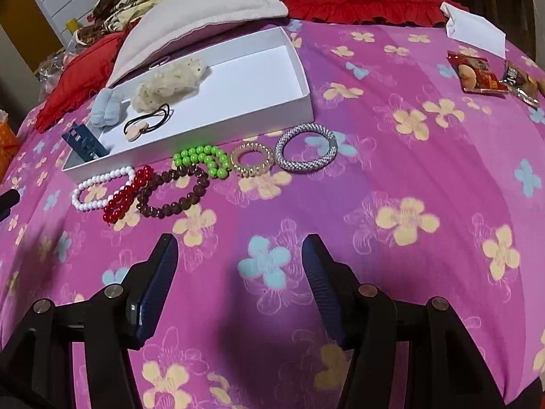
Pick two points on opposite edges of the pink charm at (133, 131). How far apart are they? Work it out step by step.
Real size ≈ 3.6 cm
Edge pixels: (126, 139), (145, 121)
Size in the image = √((145 − 126)² + (139 − 121)²) = 26 px
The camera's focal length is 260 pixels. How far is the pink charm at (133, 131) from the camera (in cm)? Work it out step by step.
Distance = focal length × real size ÷ size in the image = 260 × 3.6 ÷ 26 = 36.0 cm
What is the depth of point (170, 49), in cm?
49.8
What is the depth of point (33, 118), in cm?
70.8
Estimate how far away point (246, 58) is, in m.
0.38
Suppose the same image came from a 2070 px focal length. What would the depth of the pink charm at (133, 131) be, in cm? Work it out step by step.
Distance = focal length × real size ÷ size in the image = 2070 × 3.6 ÷ 26 = 286.6 cm
